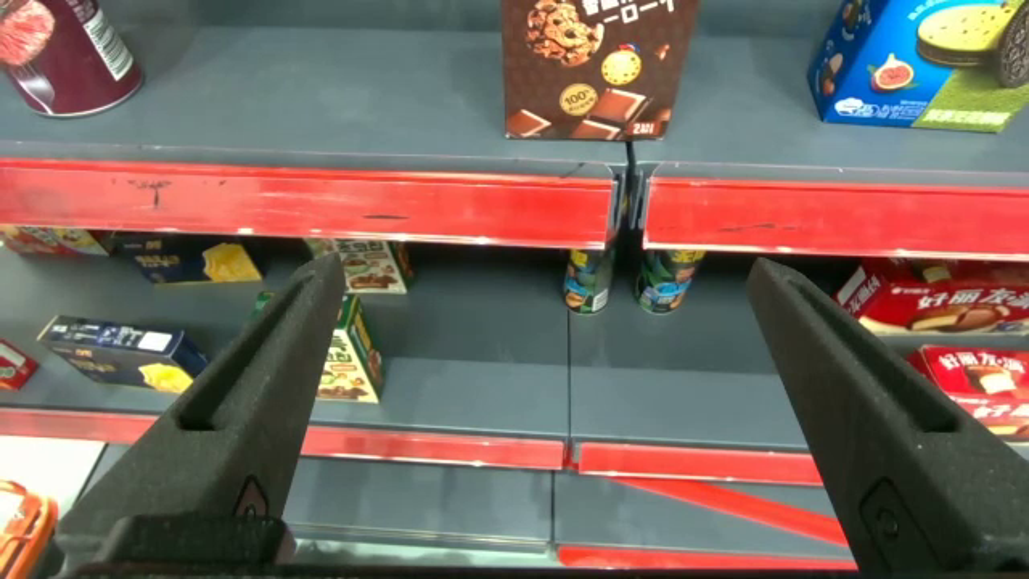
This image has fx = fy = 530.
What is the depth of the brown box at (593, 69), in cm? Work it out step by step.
Actual size ≈ 9.5 cm
Edge pixels: (504, 69), (682, 69)
Size in the image = 682 - 504 = 178 px
Depth = focal length × actual size / size in the image = 530 × 9.5 / 178 = 28.3 cm
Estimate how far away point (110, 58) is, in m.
0.31
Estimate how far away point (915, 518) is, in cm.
7.2
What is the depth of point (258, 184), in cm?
30.9
